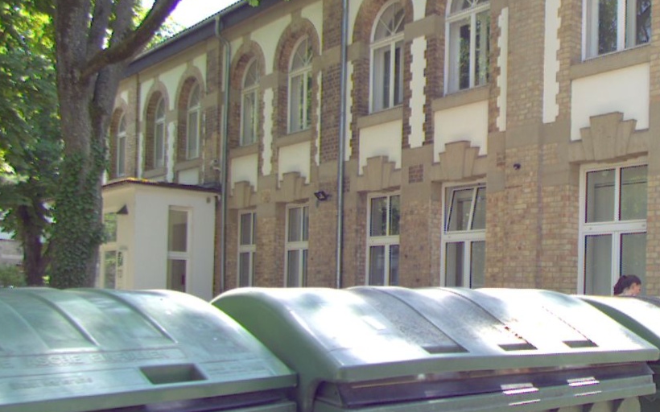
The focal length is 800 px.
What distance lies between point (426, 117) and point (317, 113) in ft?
10.8

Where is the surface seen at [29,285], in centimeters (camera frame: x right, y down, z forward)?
(-69, 18, 195)

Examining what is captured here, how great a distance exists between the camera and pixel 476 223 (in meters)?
13.5

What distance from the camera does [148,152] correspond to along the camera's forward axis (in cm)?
2358

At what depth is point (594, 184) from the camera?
1149cm

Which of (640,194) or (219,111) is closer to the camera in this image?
(640,194)

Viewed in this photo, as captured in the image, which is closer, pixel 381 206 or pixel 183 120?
pixel 381 206

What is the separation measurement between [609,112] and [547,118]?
1148 millimetres

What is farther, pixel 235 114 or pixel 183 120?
pixel 183 120

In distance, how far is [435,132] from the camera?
534 inches

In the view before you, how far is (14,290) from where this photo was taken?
72.7 inches

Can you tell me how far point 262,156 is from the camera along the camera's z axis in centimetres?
1808

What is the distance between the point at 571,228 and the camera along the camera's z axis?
36.3ft

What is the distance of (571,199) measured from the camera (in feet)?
36.4

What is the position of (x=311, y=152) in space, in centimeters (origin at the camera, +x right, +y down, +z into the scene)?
(-35, -103, 1655)

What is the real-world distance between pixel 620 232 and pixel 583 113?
1726mm

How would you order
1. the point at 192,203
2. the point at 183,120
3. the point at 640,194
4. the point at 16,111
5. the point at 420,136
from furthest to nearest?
the point at 183,120, the point at 192,203, the point at 16,111, the point at 420,136, the point at 640,194

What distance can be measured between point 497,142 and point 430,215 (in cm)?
184

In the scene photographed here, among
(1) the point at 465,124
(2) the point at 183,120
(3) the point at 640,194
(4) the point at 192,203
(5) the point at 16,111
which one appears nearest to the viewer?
(3) the point at 640,194

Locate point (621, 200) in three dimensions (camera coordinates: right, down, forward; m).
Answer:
(4.02, -0.08, 10.70)

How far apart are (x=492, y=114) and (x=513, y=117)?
22.1 inches

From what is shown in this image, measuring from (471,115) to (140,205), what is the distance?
877cm

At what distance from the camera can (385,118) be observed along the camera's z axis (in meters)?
14.7
